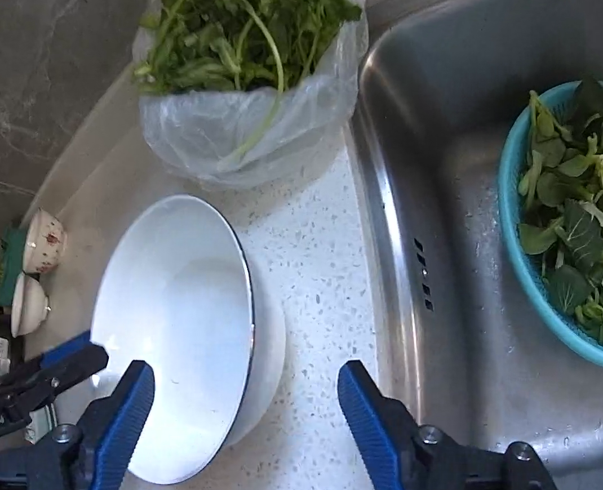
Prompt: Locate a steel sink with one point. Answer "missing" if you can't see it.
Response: (495, 111)

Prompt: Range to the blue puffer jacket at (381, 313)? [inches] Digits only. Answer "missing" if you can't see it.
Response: missing

